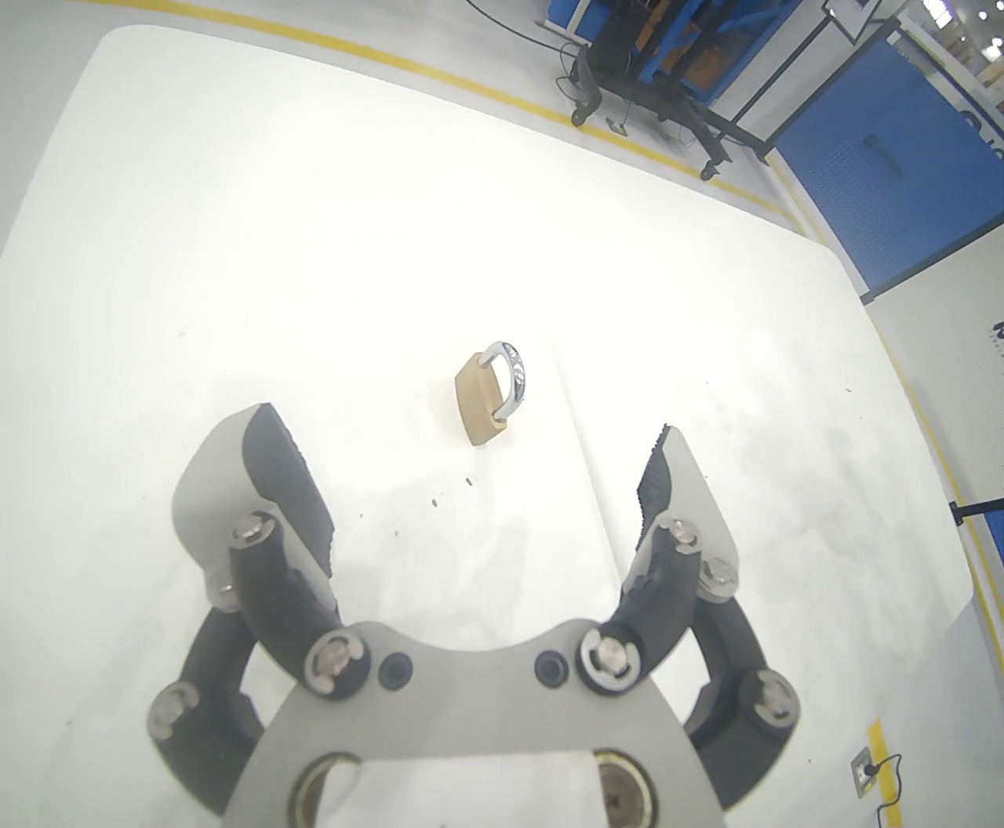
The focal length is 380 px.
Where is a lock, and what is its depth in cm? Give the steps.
Pixel: (478, 395)
Edge pixels: (479, 352), (504, 428)
Apparent span = sqrt((504 - 479)^2 + (428 - 352)^2) = 80 px
True span: about 4.1 cm
Depth = focal length * true span / apparent span = 380 * 4.1 / 80 = 19.5 cm
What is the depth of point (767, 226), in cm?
53.6
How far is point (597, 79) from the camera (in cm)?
184.7
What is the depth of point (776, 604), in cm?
27.5
